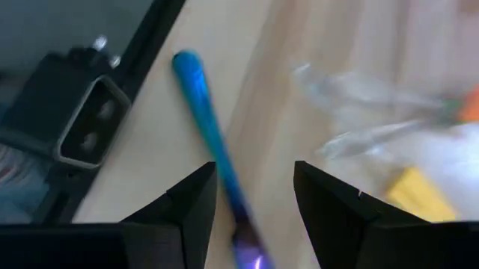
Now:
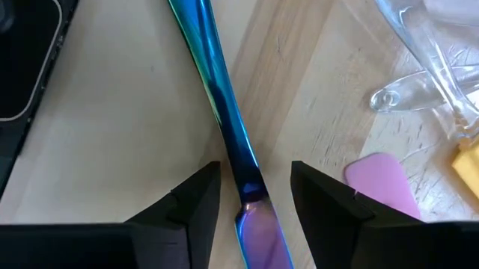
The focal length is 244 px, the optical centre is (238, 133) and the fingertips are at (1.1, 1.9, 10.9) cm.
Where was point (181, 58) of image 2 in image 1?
[194, 134]
